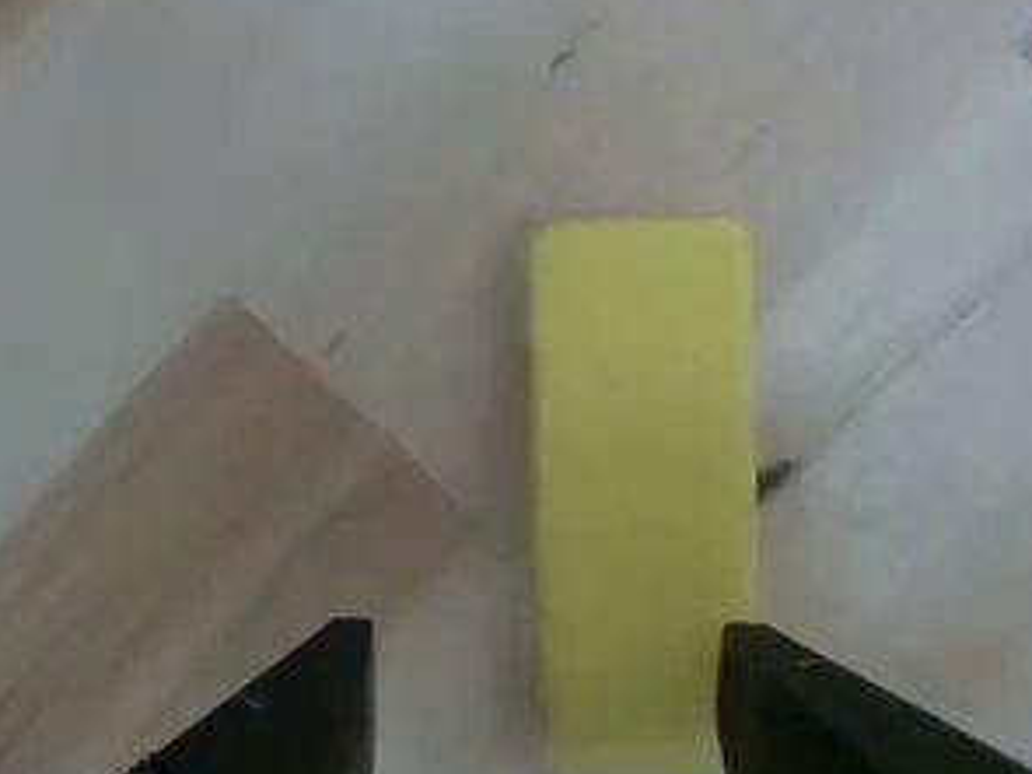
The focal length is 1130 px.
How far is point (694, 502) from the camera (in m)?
0.110
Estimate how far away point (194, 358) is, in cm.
11.7
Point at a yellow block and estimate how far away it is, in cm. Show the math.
Pixel: (645, 467)
Edge pixels: (536, 499), (753, 499)
Apparent size = 753 - 536 = 217 px
True size ≈ 2.1 cm
Depth = focal length * true size / apparent size = 1130 * 2.1 / 217 = 10.9 cm
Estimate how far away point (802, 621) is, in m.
0.118
